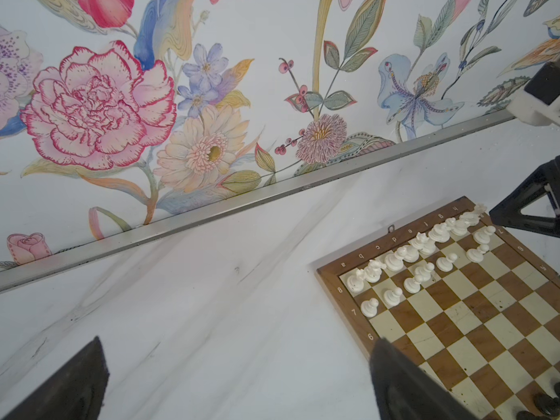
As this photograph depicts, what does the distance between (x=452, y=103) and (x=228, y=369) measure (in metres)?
0.554

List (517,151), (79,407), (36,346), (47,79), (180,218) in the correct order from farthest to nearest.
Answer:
1. (517,151)
2. (180,218)
3. (36,346)
4. (47,79)
5. (79,407)

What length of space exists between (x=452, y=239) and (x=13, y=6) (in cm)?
49.3

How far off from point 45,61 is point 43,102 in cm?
3.9

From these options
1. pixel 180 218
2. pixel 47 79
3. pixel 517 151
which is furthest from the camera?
pixel 517 151

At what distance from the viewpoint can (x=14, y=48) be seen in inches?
7.66

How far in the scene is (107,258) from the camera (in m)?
0.336

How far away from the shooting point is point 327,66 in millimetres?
361

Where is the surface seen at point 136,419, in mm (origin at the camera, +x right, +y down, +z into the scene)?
(-139, 189, 248)

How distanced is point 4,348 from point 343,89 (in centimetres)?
52.0

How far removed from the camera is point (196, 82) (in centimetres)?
29.1

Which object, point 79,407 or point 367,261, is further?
point 367,261

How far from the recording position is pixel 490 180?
0.457m

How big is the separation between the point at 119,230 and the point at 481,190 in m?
0.536

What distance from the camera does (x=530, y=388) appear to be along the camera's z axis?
0.943 ft

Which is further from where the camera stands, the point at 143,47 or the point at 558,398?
the point at 558,398

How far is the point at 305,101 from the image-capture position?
1.257ft

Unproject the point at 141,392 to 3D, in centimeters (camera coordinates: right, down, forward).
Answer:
(-14.1, 17.2, 26.1)

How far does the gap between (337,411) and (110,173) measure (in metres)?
0.347

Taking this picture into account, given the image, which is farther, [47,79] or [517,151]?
[517,151]

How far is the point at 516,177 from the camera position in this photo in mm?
463

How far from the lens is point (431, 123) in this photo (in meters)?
0.542

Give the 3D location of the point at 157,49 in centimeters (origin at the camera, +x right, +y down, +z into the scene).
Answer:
(-12.2, -15.0, 25.1)
